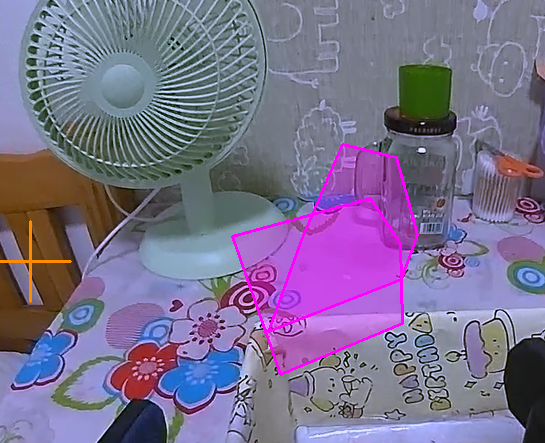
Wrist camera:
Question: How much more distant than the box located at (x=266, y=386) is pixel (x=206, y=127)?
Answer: 0.143 m

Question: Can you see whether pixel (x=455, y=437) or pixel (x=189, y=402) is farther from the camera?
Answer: Pixel (x=189, y=402)

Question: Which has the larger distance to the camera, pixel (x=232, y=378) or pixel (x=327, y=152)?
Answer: Pixel (x=327, y=152)

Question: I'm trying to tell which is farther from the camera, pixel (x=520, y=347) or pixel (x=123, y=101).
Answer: Pixel (x=123, y=101)

